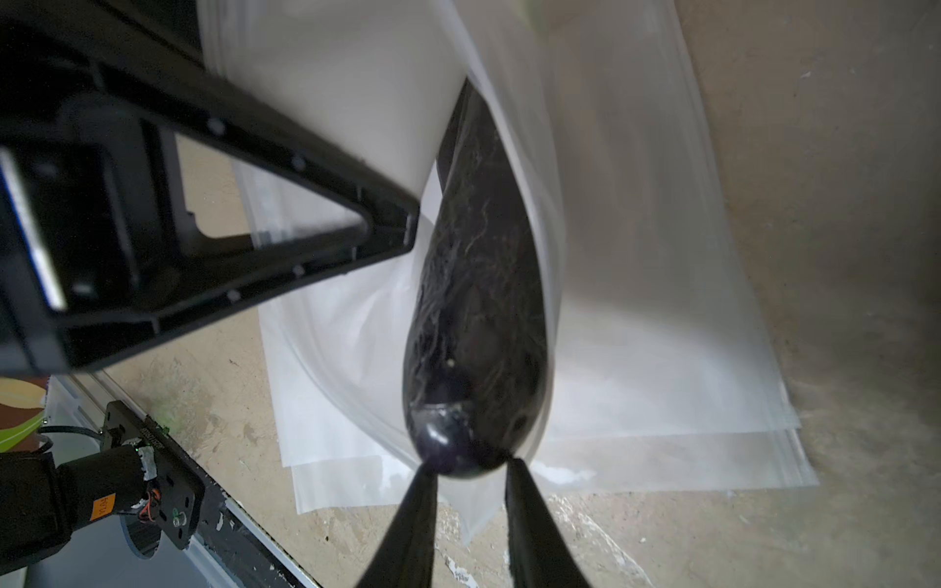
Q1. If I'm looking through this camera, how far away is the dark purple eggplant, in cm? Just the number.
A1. 7.6

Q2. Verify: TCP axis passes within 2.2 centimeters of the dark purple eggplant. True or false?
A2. false

